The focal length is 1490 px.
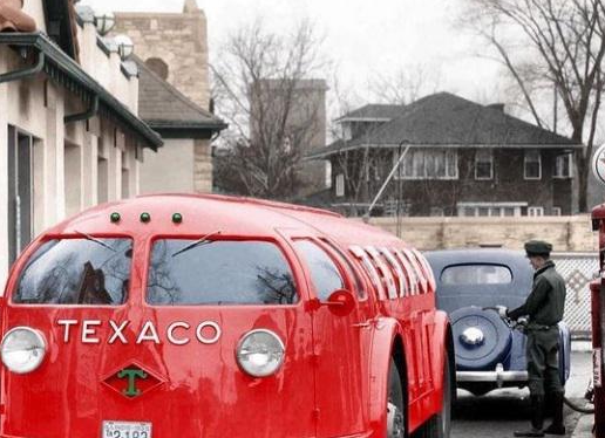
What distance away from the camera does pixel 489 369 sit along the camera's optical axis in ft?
49.4

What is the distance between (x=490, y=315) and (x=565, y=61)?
5484 centimetres

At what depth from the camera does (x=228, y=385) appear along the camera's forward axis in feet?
26.9

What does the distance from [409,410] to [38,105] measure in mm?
7366

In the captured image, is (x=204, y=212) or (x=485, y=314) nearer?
(x=204, y=212)

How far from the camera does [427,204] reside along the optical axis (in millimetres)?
72973

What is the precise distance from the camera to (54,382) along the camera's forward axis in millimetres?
8370

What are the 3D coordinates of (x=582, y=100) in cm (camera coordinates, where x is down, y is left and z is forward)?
(-548, -1287, 6874)

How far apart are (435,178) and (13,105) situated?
196 feet

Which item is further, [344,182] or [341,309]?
[344,182]

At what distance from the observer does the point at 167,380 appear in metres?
8.19

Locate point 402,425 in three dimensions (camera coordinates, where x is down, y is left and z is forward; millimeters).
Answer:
(1376, -667, 9891)

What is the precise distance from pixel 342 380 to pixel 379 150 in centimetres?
6401

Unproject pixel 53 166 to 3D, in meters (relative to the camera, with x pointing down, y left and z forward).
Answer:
(-0.59, 2.83, 16.90)

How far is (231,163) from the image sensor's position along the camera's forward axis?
2630 inches

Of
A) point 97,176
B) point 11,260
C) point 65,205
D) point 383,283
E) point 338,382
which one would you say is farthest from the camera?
point 97,176

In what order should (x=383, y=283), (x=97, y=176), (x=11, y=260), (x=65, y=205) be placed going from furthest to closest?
(x=97, y=176) → (x=65, y=205) → (x=11, y=260) → (x=383, y=283)

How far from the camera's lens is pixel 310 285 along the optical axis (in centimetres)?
844

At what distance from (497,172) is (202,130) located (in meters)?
40.8

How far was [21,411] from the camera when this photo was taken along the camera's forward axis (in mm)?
8452

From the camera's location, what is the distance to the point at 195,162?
3693 cm

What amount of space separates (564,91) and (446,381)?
5773 centimetres
